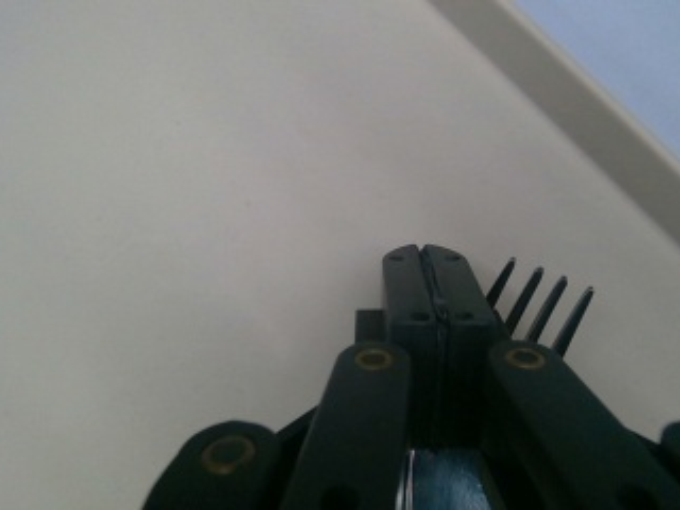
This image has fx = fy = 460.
Input: Taking depth into account, what's the distance between point [66, 105] and point [598, 245]?
Output: 14.6 cm.
Input: how far is it point [128, 345] to point [245, 239]
Output: 3.9 cm.
Input: How far from the camera would you say point [307, 383] is?
Output: 11.3 cm.
